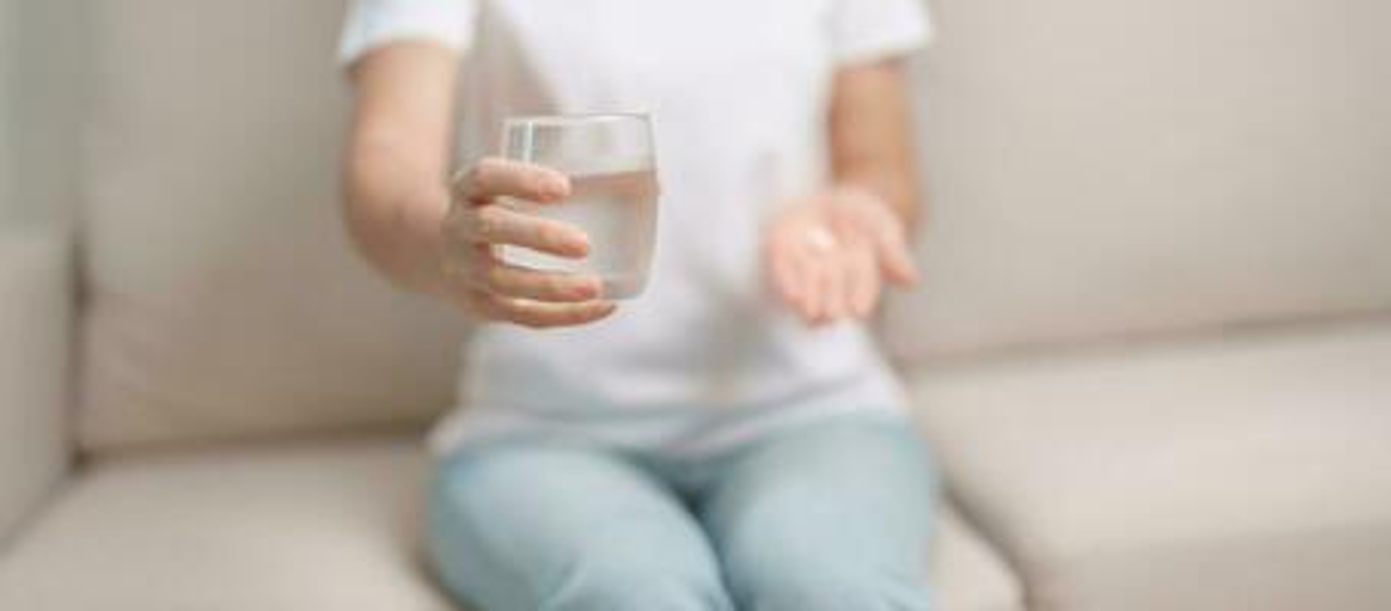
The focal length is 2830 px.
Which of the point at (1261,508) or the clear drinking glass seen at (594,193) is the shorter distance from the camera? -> clear drinking glass seen at (594,193)
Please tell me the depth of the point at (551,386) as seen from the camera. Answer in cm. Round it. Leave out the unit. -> 163
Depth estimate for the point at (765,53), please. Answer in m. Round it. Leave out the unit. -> 1.69
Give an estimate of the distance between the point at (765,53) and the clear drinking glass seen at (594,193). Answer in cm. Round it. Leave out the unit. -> 37
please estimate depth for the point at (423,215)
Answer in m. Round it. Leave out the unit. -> 1.53
